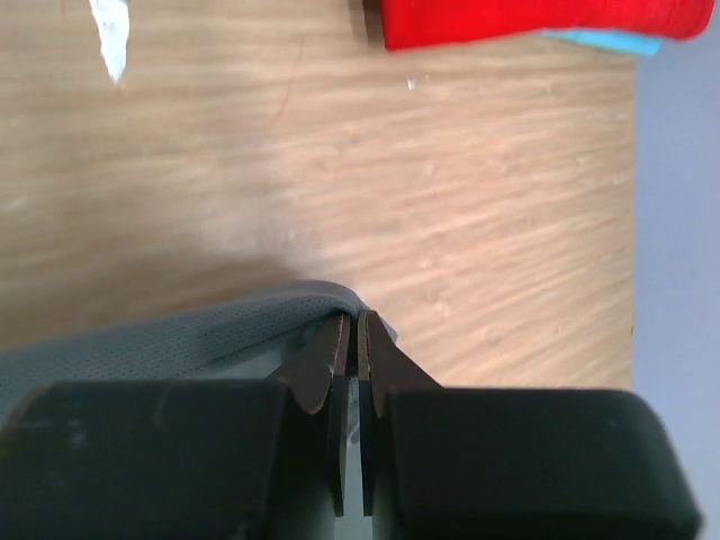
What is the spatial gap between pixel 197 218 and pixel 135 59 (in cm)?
5.4

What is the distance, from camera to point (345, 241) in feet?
0.62

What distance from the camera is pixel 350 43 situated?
17.8cm

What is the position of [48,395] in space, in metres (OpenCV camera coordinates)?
(-0.025, 0.010, 0.035)

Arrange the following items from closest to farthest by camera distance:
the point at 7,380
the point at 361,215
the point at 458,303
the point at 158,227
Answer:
the point at 7,380
the point at 158,227
the point at 361,215
the point at 458,303

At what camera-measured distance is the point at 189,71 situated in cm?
14.8

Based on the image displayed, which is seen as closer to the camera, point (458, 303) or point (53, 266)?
point (53, 266)

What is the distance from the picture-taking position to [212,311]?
0.493ft

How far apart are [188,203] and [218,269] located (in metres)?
0.03

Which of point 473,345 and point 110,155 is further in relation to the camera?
point 473,345

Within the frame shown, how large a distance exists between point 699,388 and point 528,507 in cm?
39.3

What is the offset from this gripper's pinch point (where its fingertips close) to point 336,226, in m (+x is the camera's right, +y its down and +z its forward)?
(-0.008, -0.036, 0.037)

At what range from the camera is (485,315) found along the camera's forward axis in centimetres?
24.1

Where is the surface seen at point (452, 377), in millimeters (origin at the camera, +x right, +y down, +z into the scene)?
(48, 58, 234)

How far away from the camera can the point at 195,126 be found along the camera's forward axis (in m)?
0.15

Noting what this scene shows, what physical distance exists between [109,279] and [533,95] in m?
0.22

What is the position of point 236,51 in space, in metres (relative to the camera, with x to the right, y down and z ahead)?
(-0.044, -0.078, 0.155)

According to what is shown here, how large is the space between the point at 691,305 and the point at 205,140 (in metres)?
0.35

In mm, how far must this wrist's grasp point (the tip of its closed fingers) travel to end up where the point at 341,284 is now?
44

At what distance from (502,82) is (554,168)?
0.06m

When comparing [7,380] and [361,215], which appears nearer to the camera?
[7,380]

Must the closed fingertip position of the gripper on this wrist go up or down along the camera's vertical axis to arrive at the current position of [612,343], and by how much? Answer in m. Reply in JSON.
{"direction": "down", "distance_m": 0.036}

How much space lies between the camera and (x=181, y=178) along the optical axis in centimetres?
15.2

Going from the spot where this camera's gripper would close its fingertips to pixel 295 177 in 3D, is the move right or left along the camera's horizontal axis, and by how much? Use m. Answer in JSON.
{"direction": "left", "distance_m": 0.023}

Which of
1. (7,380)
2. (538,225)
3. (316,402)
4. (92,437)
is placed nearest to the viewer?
(92,437)

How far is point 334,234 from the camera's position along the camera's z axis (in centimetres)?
18.6

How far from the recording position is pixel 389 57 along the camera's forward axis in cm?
18.8
